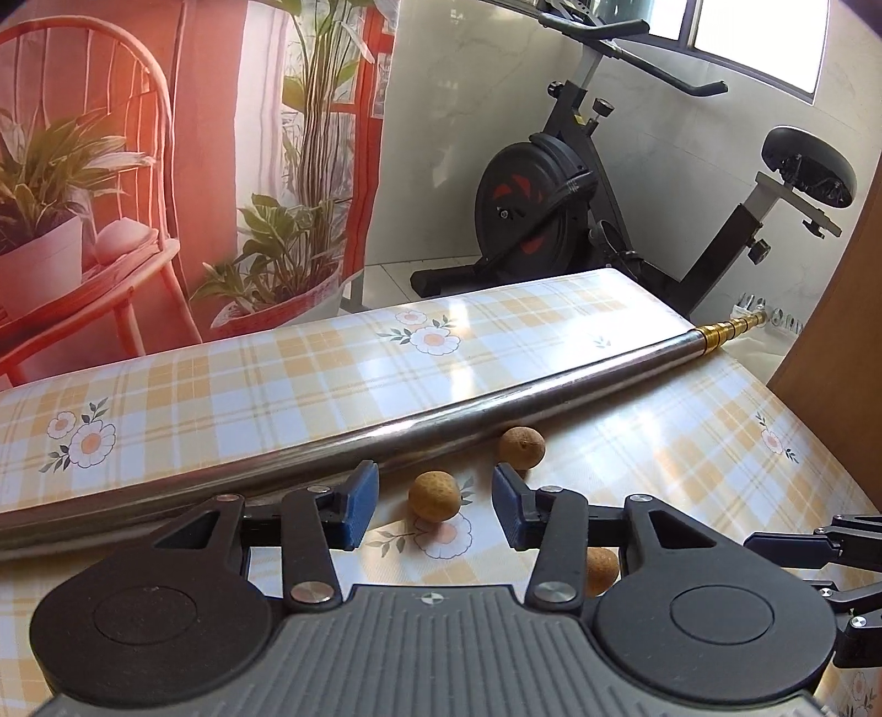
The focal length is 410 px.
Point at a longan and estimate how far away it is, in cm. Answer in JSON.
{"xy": [434, 494], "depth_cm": 19.5}
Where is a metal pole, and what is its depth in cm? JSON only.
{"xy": [441, 411], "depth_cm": 22.5}
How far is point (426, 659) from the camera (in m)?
0.046
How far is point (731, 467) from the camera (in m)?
0.257
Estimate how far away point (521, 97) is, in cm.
115.3
